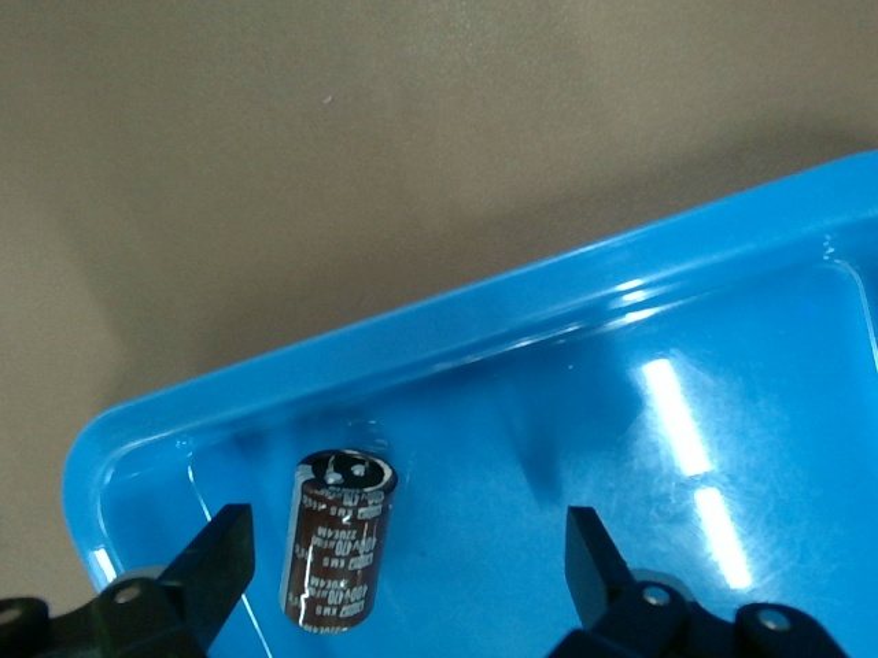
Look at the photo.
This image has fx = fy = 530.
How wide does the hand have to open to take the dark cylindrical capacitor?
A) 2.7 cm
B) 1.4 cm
A) 2.7 cm
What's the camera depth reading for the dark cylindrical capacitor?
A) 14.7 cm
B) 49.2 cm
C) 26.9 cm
A) 14.7 cm
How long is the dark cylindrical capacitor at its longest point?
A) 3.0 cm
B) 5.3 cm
B) 5.3 cm
